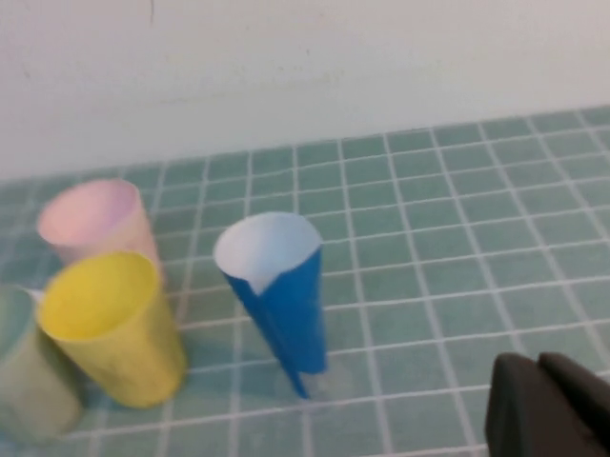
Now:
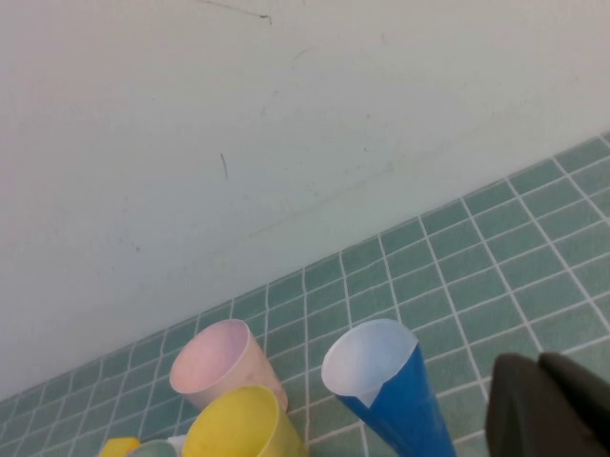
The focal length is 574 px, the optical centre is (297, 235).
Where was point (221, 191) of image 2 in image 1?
[143, 45]
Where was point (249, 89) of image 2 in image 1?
out of view
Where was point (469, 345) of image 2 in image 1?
[359, 270]
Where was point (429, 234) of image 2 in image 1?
[344, 159]
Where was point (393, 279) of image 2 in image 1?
[298, 191]
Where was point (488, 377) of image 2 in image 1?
[371, 302]
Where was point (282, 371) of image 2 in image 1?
[165, 253]
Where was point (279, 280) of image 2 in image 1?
[180, 162]
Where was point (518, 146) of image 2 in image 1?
[452, 98]
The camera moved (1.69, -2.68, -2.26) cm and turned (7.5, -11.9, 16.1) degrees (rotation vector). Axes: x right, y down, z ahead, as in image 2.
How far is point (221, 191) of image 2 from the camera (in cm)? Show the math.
Same point in image 1: (143, 45)
Lens distortion: small
Corrected for the turn = (143, 45) rotated by (-7.5, 11.9, -16.1) degrees = (234, 161)
Shift in y = 161 − 191 = -30 px
Pixels from centre = 161 − 235 = -74 px
Depth = (focal length × move down − pixels from centre × move ahead) / shift = (574 × (-2.68) − (-74) × (-2.26)) / (-30) = (-1538.32 − 167.24) / (-30) = -1705.56 / (-30) = 56.9 cm
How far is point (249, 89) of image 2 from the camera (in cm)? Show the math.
Same point in image 1: out of view, so can't triangulate
Depth ≈ 50.9 cm
